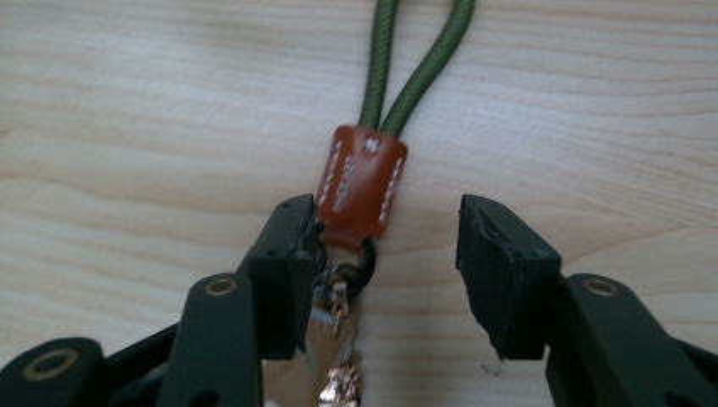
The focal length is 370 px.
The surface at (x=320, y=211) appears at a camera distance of 4.7 in.
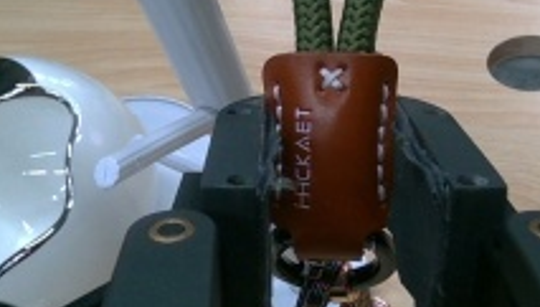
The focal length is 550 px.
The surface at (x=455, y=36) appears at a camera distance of 14.1 in.
